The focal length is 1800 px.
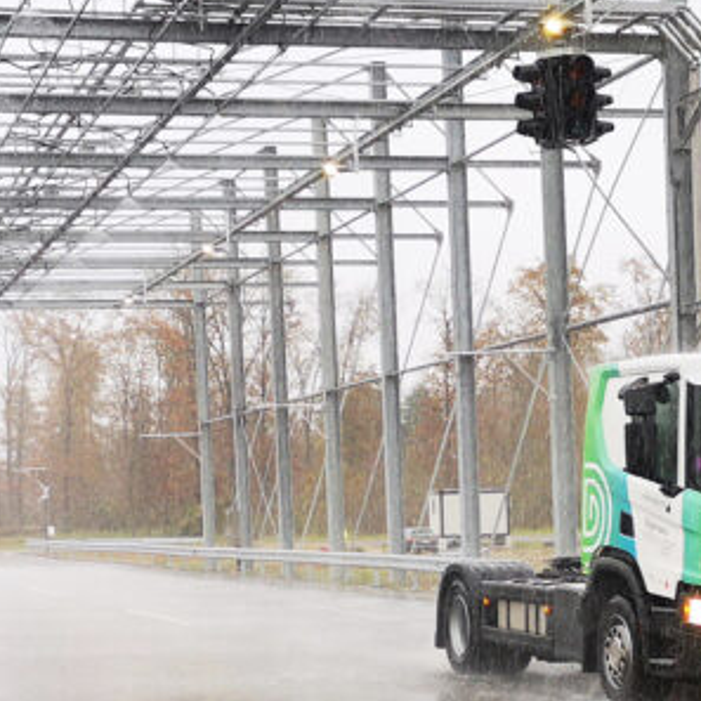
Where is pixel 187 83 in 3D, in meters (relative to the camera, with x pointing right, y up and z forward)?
(-2.51, 4.10, 28.33)

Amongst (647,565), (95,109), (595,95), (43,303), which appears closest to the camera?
(647,565)

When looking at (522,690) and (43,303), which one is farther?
(43,303)

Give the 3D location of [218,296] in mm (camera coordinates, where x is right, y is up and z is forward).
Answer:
(-3839, 1558, 52821)

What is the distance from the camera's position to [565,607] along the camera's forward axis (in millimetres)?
15437

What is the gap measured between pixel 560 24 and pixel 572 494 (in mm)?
9194

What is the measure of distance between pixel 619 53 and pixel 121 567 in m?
30.4

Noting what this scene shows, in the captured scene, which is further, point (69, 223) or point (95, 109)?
point (69, 223)

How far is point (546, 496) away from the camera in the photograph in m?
63.2

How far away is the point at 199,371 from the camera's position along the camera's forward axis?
5147 centimetres

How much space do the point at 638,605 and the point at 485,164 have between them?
63.9 ft

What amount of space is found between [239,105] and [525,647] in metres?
15.4

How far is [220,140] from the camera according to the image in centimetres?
3454

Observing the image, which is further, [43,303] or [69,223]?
[43,303]

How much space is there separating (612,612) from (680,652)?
4.40 ft

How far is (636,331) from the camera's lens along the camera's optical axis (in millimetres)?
56215

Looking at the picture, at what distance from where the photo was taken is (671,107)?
79.3 feet

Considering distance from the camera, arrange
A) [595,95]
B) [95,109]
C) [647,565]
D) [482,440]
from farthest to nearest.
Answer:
1. [482,440]
2. [95,109]
3. [595,95]
4. [647,565]

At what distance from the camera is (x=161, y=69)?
2774 cm

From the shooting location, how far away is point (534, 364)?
6277cm

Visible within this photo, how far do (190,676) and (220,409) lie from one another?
61.3 metres

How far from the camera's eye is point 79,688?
54.9 feet

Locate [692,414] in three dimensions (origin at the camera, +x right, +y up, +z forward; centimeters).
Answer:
(264, -49, 1385)
